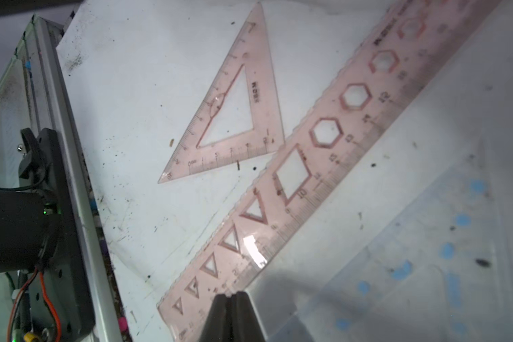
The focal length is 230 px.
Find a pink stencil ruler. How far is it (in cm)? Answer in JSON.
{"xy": [441, 8], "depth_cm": 9.0}
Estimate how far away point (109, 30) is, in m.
0.23
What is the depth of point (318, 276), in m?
0.10
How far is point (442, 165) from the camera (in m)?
0.08
